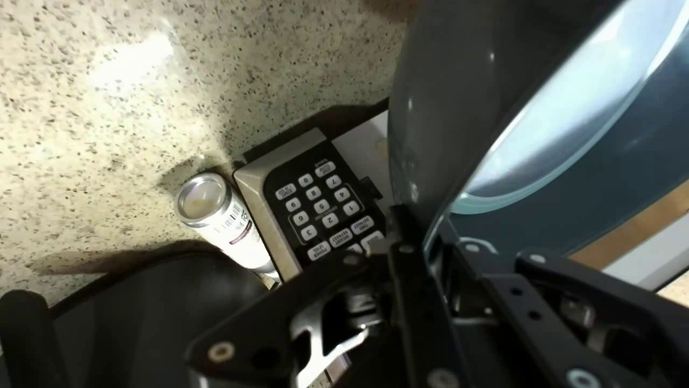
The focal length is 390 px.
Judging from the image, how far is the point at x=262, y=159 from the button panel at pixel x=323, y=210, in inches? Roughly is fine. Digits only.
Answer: 3
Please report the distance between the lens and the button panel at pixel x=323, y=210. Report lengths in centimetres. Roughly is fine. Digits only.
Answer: 32
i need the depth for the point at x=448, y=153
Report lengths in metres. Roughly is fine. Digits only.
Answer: 0.12
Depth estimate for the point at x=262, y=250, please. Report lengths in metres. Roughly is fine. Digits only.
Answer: 0.42
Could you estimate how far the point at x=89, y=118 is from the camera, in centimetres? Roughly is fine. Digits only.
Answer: 28
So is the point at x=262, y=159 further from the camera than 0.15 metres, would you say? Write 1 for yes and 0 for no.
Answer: 1
